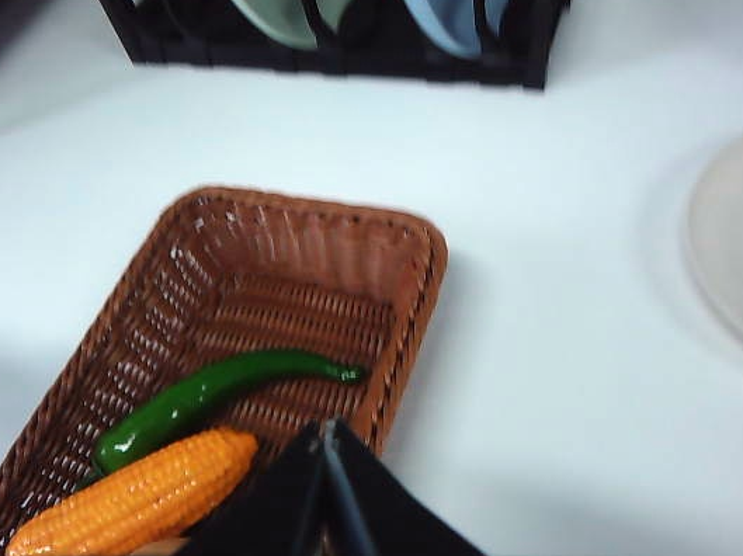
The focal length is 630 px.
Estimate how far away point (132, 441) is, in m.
0.35
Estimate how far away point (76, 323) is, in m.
0.47
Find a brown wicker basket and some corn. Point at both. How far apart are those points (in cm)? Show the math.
Brown wicker basket: at (238, 271), depth ≈ 45.2 cm
Corn: at (156, 496), depth ≈ 32.4 cm
Difference across the image ≈ 12.6 cm
Depth difference = 45.2 - 32.4 = 12.8 cm
Straight-line distance = √(difference across the image² + depth difference²) = √(12.6² + 12.8²) = 18.0 cm
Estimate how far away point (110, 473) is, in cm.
35.4
